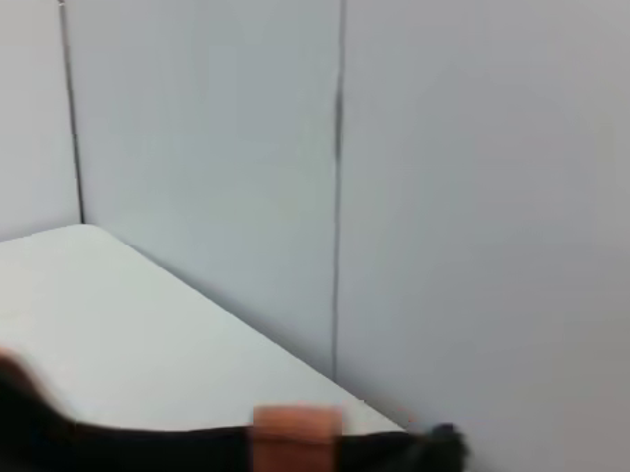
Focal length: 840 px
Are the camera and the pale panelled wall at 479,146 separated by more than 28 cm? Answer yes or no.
yes

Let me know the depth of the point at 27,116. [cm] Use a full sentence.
The point at 27,116 sits 83.6 cm from the camera.

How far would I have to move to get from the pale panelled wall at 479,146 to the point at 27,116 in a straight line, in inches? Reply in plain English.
Straight-line distance, the pale panelled wall at 479,146 to the point at 27,116: 20.8 in.

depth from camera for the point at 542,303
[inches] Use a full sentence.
The depth of the point at 542,303 is 18.7 in.

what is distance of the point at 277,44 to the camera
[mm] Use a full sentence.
From the lens, the point at 277,44 is about 594 mm away.

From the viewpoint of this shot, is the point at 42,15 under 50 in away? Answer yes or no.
yes

